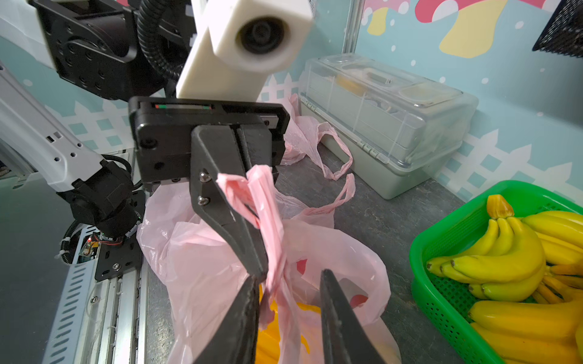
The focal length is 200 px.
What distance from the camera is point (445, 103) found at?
15.69 inches

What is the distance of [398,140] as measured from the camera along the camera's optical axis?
0.416m

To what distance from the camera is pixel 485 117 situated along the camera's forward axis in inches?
18.56

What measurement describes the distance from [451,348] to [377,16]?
0.789 metres

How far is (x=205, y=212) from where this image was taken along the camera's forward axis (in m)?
0.132

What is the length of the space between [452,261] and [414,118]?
0.773 feet

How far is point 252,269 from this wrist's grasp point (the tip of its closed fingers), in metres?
0.021

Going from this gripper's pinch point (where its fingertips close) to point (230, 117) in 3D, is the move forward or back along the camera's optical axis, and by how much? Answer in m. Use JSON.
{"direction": "forward", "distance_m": 0.038}

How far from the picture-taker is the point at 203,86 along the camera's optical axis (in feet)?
0.413

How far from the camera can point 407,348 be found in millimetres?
304

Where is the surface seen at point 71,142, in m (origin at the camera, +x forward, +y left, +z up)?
(0.301, 0.319, 0.047)

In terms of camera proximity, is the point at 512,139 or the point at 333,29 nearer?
the point at 512,139

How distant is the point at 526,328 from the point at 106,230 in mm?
645

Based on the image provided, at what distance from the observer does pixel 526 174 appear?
1.425 ft

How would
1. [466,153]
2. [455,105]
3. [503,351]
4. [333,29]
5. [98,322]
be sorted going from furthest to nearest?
[333,29] → [466,153] → [455,105] → [98,322] → [503,351]

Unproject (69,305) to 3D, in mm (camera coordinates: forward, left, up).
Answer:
(331, 353, -196)

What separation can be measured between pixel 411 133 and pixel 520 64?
0.258m

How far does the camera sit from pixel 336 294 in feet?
0.257

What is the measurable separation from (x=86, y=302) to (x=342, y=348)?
0.464 metres

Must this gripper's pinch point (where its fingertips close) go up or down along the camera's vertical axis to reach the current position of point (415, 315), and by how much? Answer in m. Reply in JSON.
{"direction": "down", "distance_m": 0.162}

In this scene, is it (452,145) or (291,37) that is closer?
(291,37)

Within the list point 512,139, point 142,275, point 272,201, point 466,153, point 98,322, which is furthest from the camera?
point 466,153

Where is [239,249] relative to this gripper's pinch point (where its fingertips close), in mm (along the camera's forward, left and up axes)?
(18, 27, 13)

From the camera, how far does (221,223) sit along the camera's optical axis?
126 millimetres

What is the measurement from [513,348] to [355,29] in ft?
2.695

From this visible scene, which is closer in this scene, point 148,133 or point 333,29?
point 148,133

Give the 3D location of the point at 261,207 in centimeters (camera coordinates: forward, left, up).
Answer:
(9.6, 1.2, -1.4)
